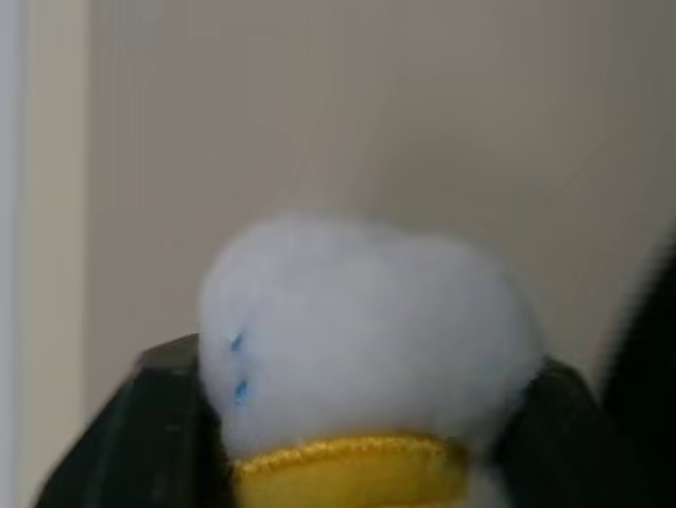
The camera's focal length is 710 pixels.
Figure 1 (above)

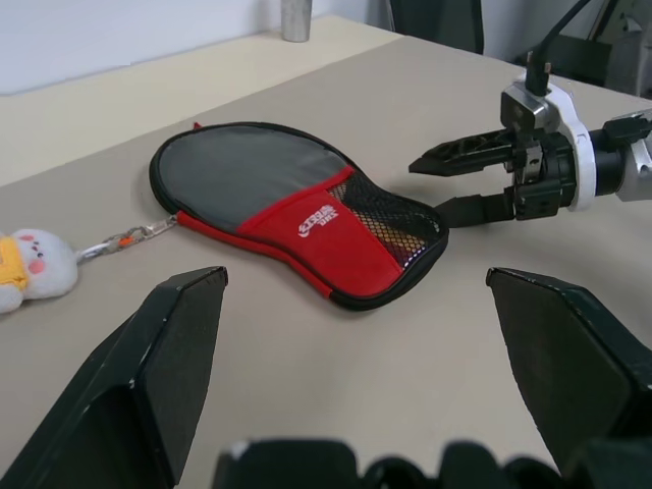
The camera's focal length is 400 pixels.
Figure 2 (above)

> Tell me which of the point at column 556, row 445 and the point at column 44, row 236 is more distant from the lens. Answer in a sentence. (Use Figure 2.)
My answer is the point at column 44, row 236.
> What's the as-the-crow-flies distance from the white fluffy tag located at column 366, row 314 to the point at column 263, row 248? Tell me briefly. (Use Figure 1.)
Looks like 0.016 meters.
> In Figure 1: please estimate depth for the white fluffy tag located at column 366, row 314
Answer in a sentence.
Its depth is about 0.073 meters.
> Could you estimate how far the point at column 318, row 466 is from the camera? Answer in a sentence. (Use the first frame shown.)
That's 0.069 meters.
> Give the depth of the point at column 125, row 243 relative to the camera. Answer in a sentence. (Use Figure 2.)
It's 0.314 meters away.
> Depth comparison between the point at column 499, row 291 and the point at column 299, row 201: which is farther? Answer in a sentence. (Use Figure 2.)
The point at column 299, row 201 is the farther one.
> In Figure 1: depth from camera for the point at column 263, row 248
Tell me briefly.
Around 0.082 meters.
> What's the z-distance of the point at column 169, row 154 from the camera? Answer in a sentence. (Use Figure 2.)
It's about 0.396 meters away.
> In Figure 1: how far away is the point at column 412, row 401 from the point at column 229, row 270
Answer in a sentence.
My estimate is 0.026 meters.
